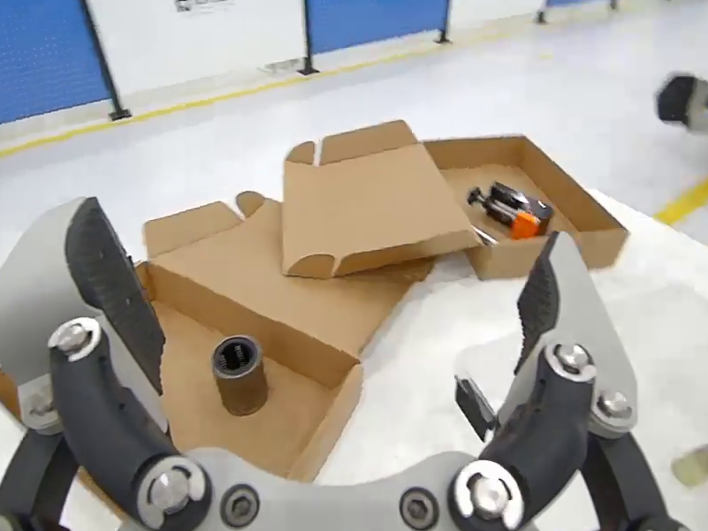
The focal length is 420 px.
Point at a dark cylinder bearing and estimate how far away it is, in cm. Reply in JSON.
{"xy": [237, 360], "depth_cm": 43.9}
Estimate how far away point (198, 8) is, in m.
2.611
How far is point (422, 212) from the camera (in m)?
0.626
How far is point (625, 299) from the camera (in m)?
0.556
